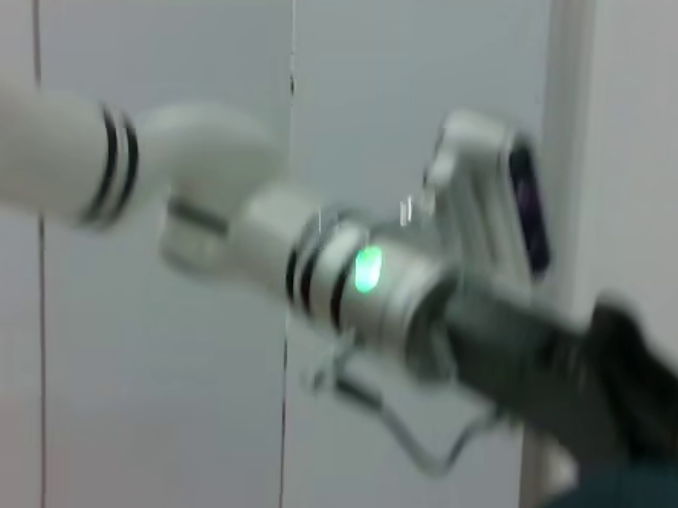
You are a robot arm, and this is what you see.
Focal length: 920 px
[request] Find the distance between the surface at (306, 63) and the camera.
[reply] 1.50 meters
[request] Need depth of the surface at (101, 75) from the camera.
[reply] 1.53 meters
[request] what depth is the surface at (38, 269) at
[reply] 1.55 meters
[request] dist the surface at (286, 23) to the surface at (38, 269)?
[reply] 0.58 meters
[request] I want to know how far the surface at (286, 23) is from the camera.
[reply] 1.51 meters
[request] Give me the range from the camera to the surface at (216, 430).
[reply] 1.61 meters
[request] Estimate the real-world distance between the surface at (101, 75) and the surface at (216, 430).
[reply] 0.63 meters
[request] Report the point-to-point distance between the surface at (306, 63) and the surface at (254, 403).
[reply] 0.58 meters
